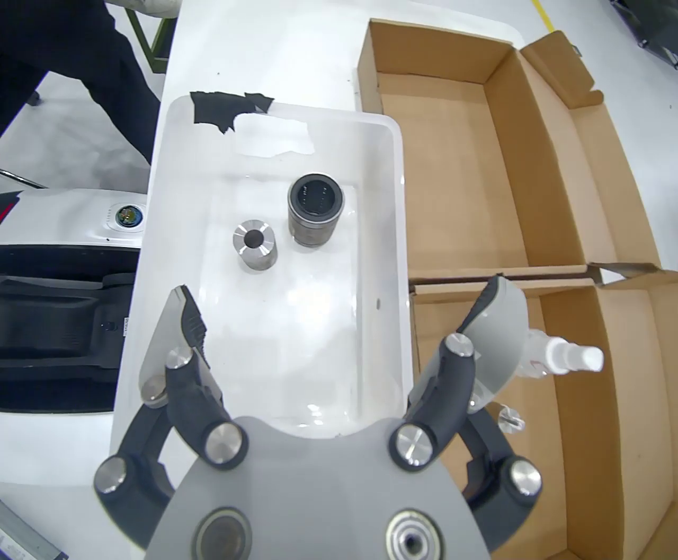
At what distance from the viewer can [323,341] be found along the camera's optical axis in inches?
10.57

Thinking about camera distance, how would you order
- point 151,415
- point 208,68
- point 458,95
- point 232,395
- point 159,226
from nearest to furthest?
point 151,415
point 159,226
point 232,395
point 208,68
point 458,95

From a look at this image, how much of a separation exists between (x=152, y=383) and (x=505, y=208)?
0.40 metres

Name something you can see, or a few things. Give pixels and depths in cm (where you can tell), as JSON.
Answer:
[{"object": "white bottle", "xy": [556, 357], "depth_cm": 16.6}, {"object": "dark cylindrical bearing", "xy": [314, 209]}, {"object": "clear plastic bin", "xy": [389, 211]}, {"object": "smaller silver cylinder", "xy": [255, 243], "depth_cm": 23.3}]

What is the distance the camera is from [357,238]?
298mm

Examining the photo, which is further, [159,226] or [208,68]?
[208,68]

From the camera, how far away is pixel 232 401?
0.24 m

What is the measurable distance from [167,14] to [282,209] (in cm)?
64.1

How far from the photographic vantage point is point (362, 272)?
0.29 metres

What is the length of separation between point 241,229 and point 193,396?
18.3 centimetres

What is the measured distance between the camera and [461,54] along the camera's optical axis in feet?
1.07

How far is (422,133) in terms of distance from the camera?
33.8 centimetres

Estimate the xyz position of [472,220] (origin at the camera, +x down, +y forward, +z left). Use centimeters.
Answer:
(-5.9, 31.8, -18.0)

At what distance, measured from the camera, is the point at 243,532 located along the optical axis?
43mm

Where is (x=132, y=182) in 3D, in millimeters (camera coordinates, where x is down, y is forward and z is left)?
(-284, 832, 674)

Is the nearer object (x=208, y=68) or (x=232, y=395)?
(x=232, y=395)

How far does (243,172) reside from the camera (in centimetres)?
29.1

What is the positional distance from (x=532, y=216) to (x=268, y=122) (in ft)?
1.08
